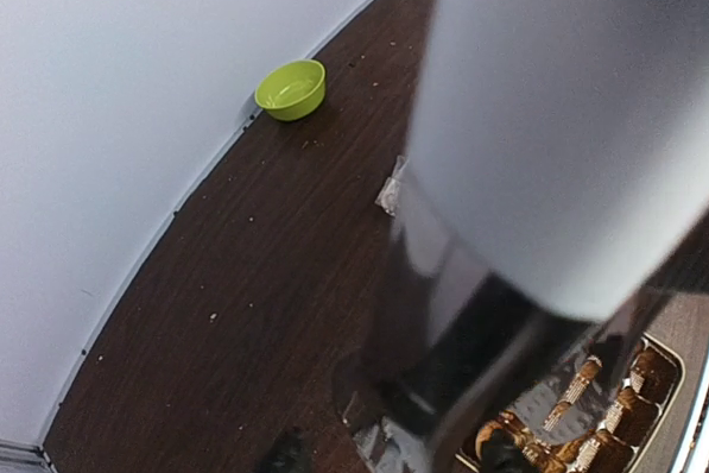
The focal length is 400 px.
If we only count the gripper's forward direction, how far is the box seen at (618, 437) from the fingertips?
13.4 centimeters.

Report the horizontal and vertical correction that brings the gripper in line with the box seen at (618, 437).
Right 20.5 centimeters / down 19.8 centimeters.

